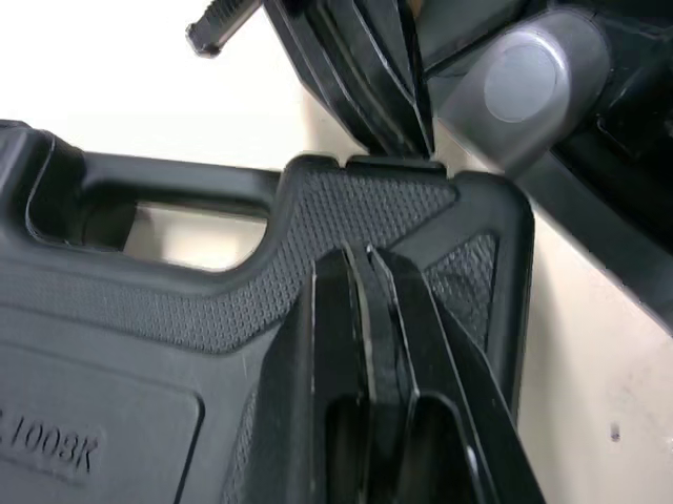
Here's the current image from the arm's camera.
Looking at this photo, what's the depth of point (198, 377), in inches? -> 4.0 in
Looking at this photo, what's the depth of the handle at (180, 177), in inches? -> 5.7 in
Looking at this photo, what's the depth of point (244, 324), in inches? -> 4.1 in
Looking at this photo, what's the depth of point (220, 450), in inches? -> 3.7 in
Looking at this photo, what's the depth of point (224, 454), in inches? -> 3.7 in
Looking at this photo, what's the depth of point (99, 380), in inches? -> 4.2 in
